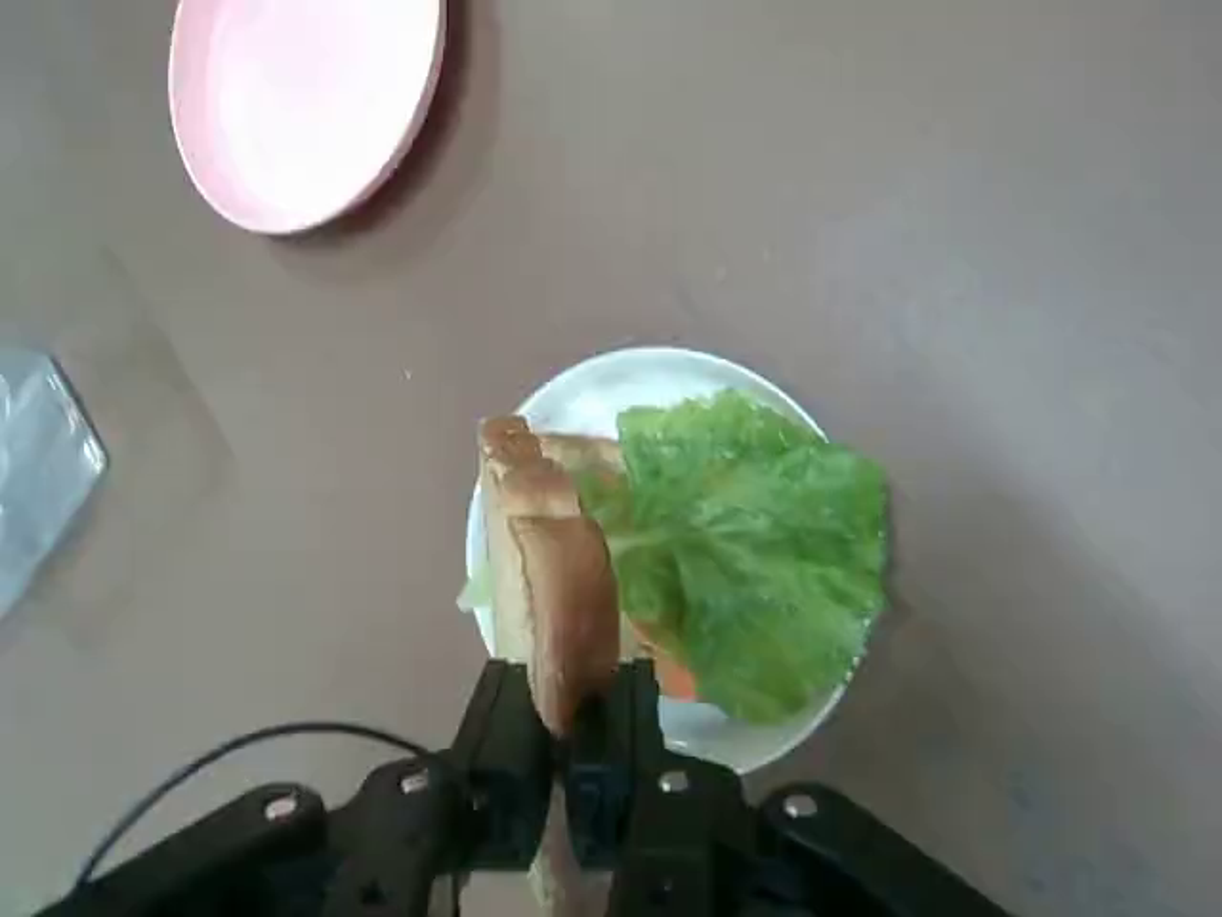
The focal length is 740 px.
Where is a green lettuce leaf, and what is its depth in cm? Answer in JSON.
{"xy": [745, 524], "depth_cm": 27.3}
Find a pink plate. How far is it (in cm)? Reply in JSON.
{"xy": [298, 96], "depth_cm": 42.1}
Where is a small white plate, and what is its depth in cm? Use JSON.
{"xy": [587, 396], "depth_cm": 33.5}
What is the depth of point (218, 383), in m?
0.460
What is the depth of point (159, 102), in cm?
48.2
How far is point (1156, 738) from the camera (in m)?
0.255
